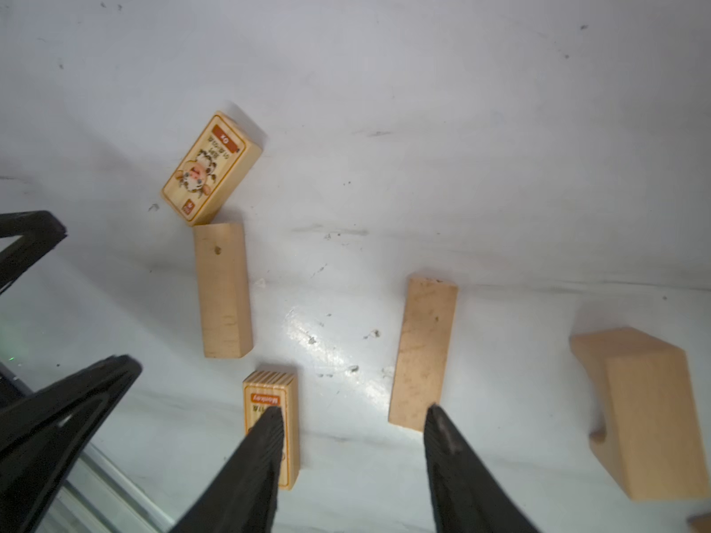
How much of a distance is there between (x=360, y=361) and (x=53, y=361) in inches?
9.17

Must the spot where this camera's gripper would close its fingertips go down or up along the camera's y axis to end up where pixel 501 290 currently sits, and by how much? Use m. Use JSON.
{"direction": "up", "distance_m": 0.035}

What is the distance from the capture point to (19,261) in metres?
0.151

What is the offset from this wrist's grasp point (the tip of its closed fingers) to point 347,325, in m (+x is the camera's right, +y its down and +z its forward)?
(-0.003, -0.014, 0.082)

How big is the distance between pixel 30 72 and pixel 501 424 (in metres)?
0.375

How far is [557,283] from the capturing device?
0.155 meters

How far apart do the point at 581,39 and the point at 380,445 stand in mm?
228

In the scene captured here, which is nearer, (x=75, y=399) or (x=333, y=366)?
(x=75, y=399)

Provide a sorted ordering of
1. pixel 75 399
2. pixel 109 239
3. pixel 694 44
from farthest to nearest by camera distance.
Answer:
pixel 109 239 > pixel 694 44 > pixel 75 399

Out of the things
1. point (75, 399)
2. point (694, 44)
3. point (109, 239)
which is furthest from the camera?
point (109, 239)

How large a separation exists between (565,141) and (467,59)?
63mm

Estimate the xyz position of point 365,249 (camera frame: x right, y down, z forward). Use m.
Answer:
(0.006, -0.009, 0.172)

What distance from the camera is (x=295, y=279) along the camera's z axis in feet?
0.595

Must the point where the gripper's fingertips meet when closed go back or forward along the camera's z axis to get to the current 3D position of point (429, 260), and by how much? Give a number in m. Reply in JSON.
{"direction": "forward", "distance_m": 0.070}

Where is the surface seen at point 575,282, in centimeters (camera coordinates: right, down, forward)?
(11.2, 0.7, 15.4)

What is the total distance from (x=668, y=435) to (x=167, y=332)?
26.7cm

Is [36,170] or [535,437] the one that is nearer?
[535,437]

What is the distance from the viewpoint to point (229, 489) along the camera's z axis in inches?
2.53

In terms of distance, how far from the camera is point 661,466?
0.128 metres

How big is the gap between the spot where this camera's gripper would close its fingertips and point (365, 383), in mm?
86

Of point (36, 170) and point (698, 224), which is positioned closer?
point (698, 224)

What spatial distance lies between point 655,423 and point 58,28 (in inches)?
15.55

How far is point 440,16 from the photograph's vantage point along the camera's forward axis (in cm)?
15.1

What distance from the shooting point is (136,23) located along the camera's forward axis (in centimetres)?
18.3

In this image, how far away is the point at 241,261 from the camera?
180 mm

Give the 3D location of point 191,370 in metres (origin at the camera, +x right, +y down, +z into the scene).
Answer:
(-0.110, 0.065, 0.202)

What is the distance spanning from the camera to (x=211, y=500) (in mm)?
62
